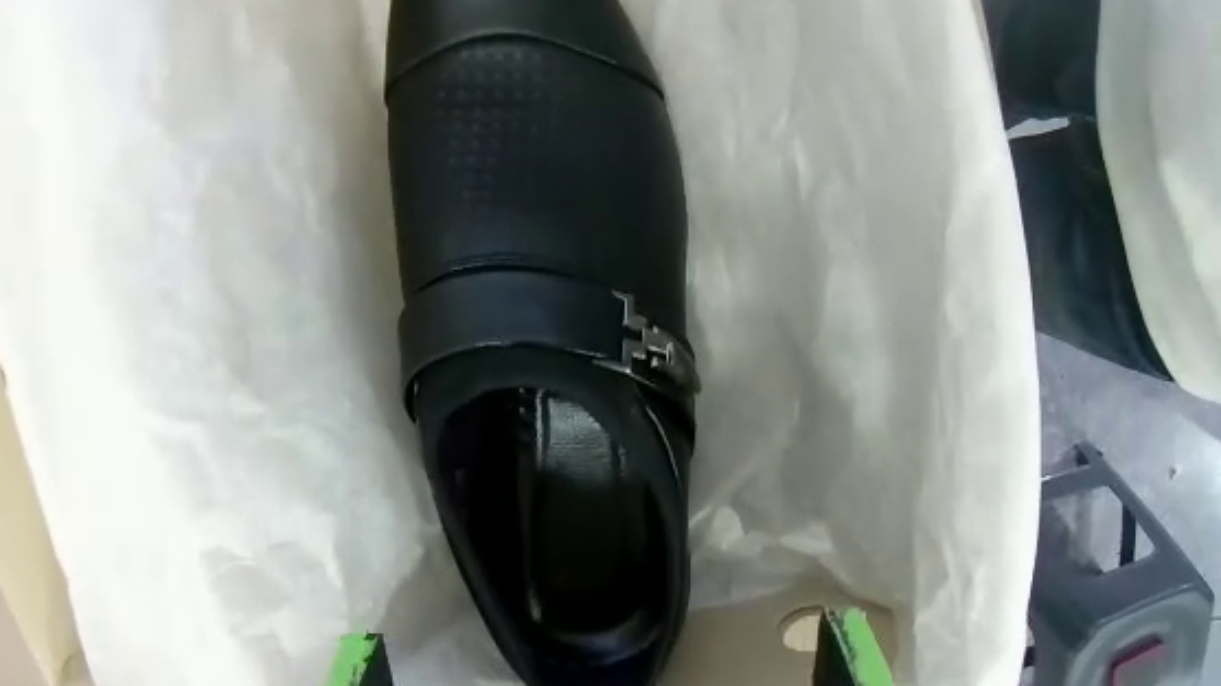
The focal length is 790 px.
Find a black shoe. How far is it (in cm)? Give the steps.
Location: (533, 152)
Endpoints: (406, 306), (682, 288)
Size in the image = sqrt((682 - 406)**2 + (306 - 288)**2) = 277 px
Real size ~ 8.1 cm
Distance = focal length * real size / size in the image = 790 * 8.1 / 277 = 23.1 cm
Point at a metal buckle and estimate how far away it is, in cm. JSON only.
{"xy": [652, 349], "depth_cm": 21.5}
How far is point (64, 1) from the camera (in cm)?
15.9
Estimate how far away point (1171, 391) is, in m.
1.065
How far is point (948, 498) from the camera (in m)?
0.170
